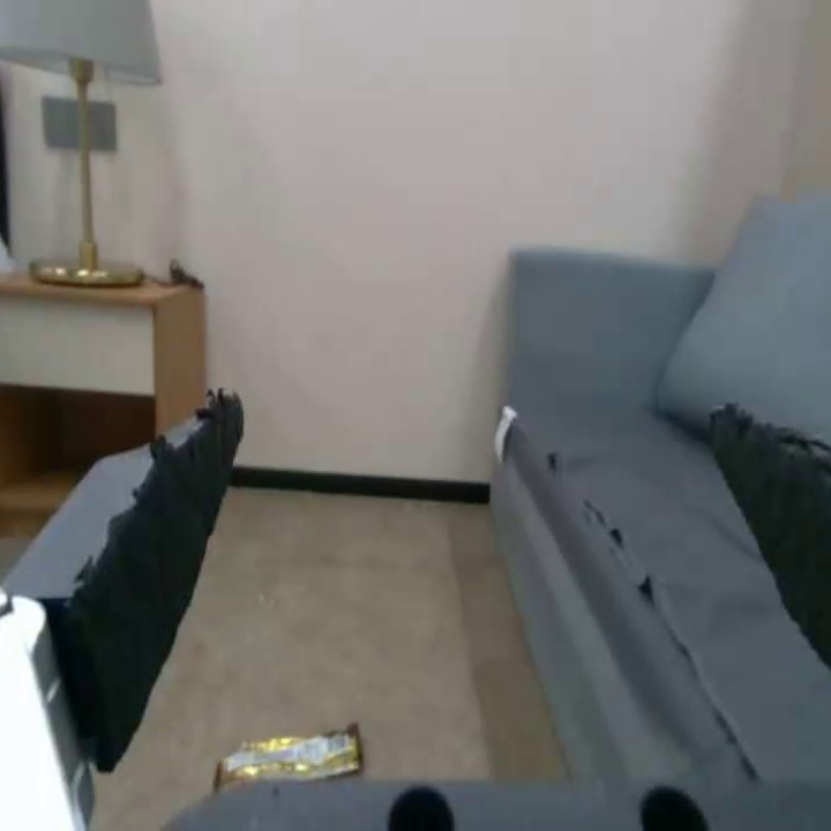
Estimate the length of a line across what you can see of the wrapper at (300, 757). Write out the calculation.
Real span ≈ 21.4 cm
Edge pixels: (216, 771), (363, 748)
Span in the image = √((363 - 216)² + (771 - 748)²) = 149 px
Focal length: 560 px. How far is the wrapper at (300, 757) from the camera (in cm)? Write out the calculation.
Depth = focal length × real span / span in the image = 560 × 21.4 / 149 = 80.4 cm
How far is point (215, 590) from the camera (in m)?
1.193
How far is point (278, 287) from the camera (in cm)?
155.2
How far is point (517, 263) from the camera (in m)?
1.450
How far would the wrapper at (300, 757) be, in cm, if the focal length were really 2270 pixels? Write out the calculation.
Depth = focal length × real span / span in the image = 2270 × 21.4 / 149 = 326.0 cm
